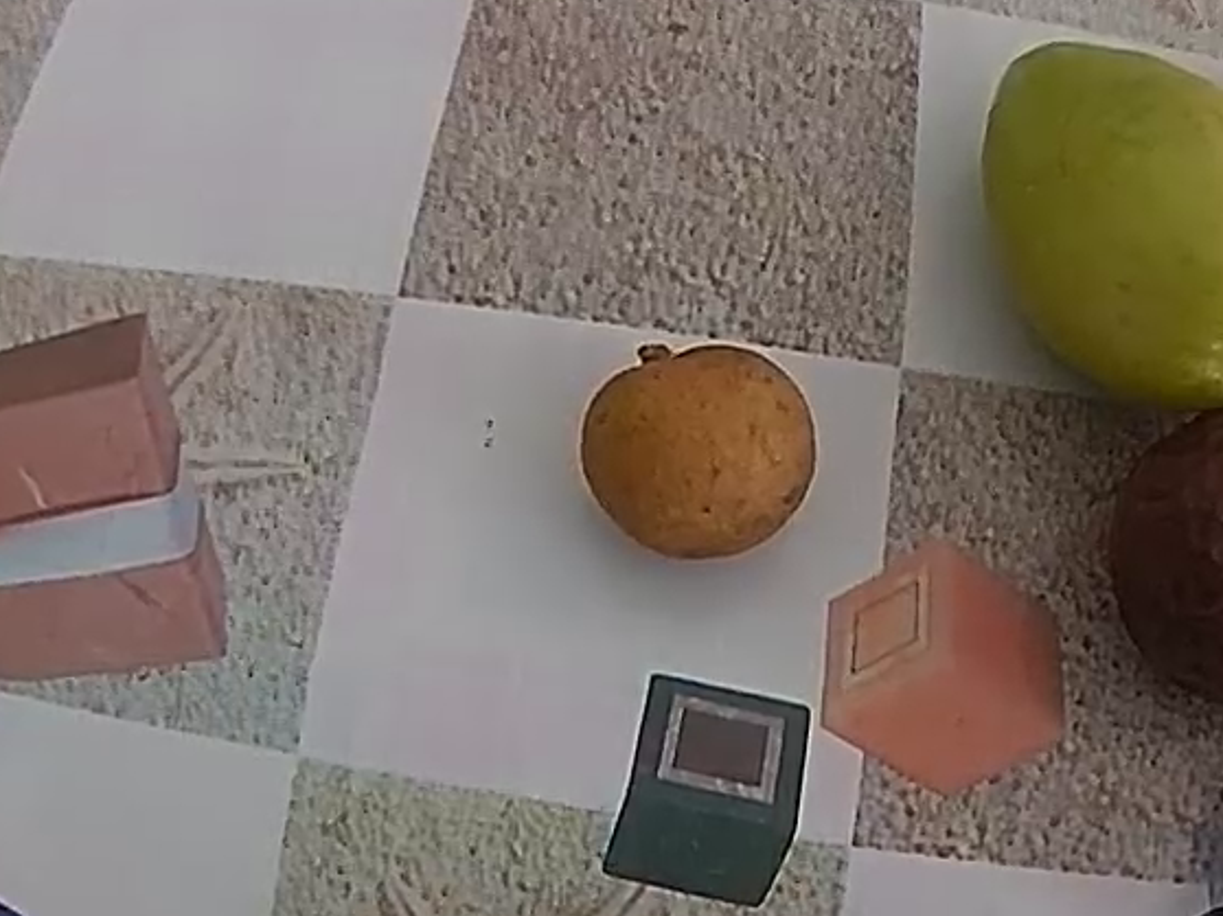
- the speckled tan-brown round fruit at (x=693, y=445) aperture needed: 26 mm
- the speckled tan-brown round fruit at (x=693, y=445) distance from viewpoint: 145 mm
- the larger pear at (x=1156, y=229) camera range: 139 mm
